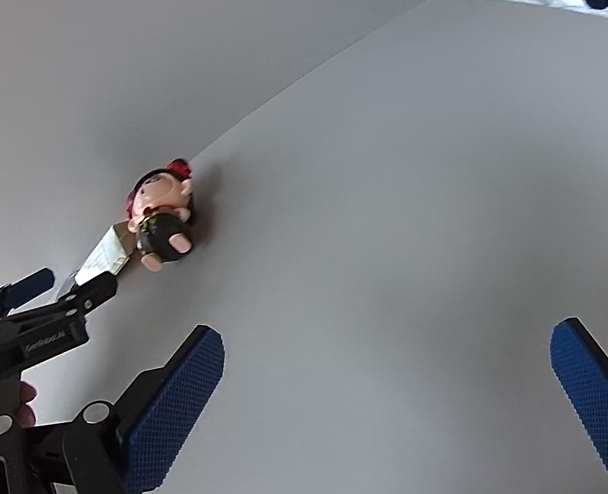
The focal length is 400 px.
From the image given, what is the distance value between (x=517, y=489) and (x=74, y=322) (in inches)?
9.60

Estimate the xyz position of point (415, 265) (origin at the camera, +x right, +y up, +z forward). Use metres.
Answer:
(0.059, -0.010, 0.206)

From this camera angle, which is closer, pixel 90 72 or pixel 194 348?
pixel 194 348

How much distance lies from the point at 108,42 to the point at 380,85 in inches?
10.34

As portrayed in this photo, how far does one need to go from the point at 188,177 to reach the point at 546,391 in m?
0.288

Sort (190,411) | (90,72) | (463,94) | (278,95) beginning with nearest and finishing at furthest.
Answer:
(190,411), (463,94), (90,72), (278,95)

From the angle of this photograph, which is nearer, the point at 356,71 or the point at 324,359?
the point at 324,359

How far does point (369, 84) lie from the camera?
1.134ft

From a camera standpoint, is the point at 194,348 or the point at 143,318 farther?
the point at 143,318

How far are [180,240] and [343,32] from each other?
0.999 feet

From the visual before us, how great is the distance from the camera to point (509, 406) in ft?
0.460

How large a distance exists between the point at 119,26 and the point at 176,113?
108 millimetres

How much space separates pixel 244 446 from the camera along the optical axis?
0.617 ft

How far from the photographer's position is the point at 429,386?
0.164m

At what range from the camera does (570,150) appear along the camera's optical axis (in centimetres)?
19.8

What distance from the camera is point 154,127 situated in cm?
36.8

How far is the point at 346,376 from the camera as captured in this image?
0.612 ft

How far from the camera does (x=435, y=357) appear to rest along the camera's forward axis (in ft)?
0.559

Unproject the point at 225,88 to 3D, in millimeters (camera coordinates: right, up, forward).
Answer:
(-87, 160, 384)

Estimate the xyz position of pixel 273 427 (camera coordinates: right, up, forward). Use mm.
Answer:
(-19, -91, 187)

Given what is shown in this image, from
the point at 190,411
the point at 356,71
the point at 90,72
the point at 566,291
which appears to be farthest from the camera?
the point at 356,71

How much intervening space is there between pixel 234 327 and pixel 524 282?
0.549 ft

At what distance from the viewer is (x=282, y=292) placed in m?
0.238
